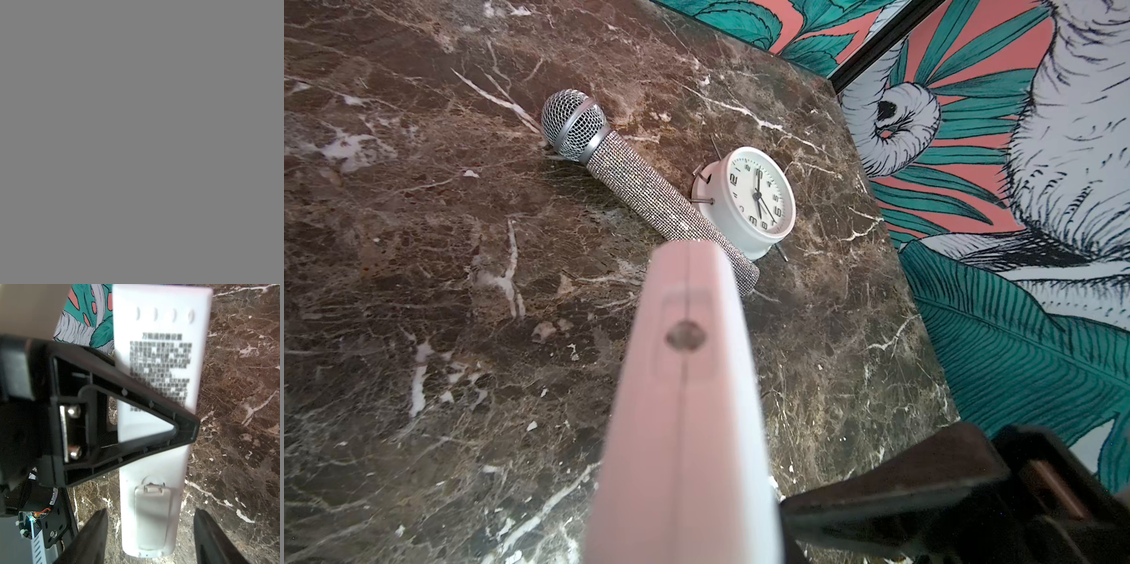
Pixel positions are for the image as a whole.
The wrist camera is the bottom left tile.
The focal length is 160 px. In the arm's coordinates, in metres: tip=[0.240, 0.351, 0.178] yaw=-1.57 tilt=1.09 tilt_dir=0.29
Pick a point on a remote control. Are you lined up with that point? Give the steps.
Remote control: at (157, 356)
Spot straight below the gripper: (160, 520)
Offset right in the image ≈ 0.032 m
Offset up in the image ≈ 0.063 m
Image right, in the arm's axes = (cos(yaw), sin(yaw)) = (cos(-1.57), sin(-1.57)) = (0.001, -1.000)
Image up, in the arm's axes = (-sin(yaw), cos(yaw)) = (1.000, 0.001)
Move = offset right × image right + offset up × image up = 0.032 × (0.001, -1.000) + 0.063 × (1.000, 0.001) = (0.063, -0.032) m
Goal = tip + move = (0.240, 0.351) + (0.063, -0.032) = (0.303, 0.319) m
Length of the move = √(0.063² + (-0.032)²) = 0.071 m
Lined up (within 0.02 m)? 0.071 ≥ 0.02, so no
